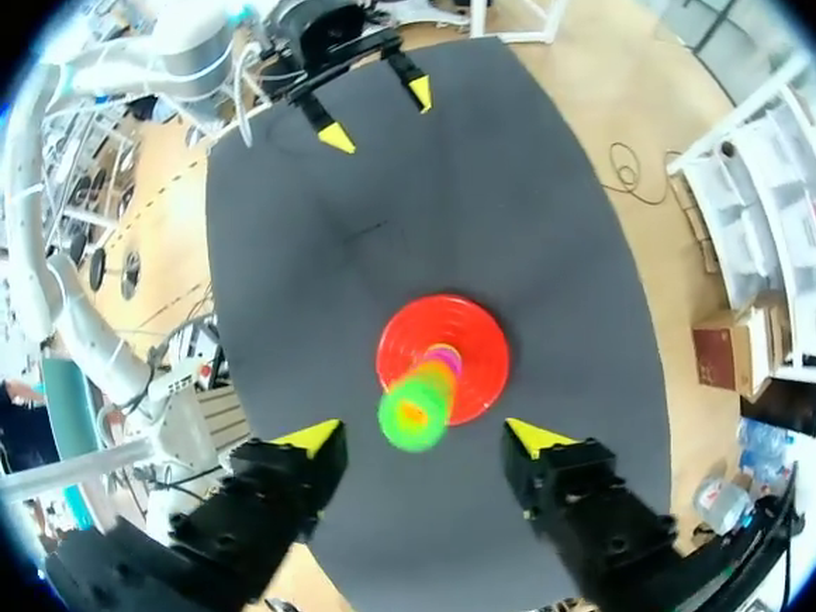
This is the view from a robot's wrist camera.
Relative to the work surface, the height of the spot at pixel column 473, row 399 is 2.1 centimetres.
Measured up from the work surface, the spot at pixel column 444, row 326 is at 2.3 centimetres.
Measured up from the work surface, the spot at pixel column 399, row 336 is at 2.1 centimetres.
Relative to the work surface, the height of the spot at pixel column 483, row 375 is 2.0 centimetres.
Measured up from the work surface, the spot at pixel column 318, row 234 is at 0.0 centimetres.
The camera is 39.6 centimetres above the work surface.
